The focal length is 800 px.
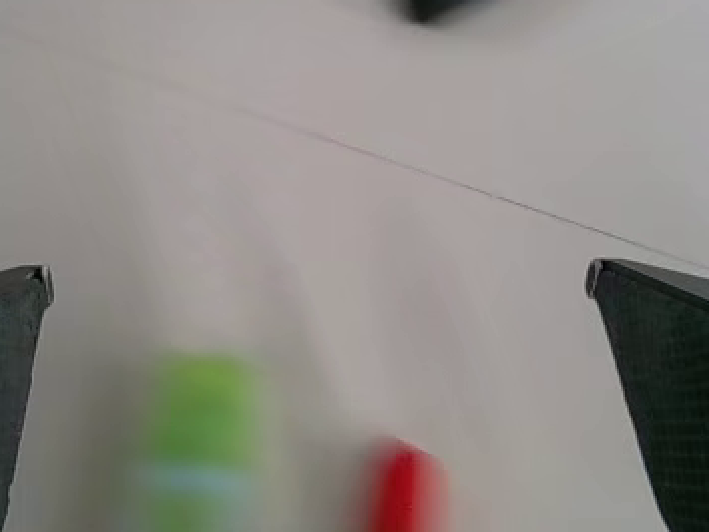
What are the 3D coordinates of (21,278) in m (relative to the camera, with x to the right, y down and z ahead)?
(-0.040, 0.001, 0.092)

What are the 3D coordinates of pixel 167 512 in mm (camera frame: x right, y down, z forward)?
(-46, 61, 196)

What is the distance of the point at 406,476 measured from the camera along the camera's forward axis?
0.206 m

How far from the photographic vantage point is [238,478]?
0.206m

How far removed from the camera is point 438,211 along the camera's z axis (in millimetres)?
290

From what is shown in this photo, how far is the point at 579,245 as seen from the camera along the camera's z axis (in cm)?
27.8

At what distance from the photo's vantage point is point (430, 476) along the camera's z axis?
0.208m

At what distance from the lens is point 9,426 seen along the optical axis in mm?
84

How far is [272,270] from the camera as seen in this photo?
0.867 ft

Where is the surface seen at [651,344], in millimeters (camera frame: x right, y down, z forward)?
(33, 9, 91)

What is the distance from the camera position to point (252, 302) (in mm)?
253

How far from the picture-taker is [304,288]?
259 millimetres
